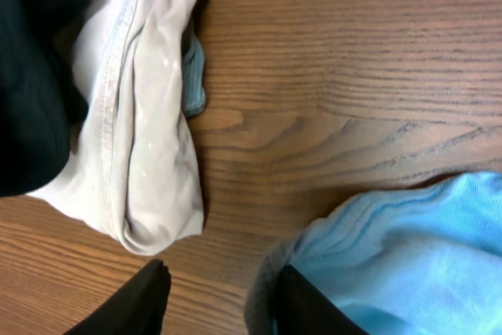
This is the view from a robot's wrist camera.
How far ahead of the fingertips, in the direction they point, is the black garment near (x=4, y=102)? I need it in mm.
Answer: 80
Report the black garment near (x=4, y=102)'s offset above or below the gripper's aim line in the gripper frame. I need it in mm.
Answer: up: 35
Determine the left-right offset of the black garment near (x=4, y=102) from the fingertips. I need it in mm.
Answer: left: 110
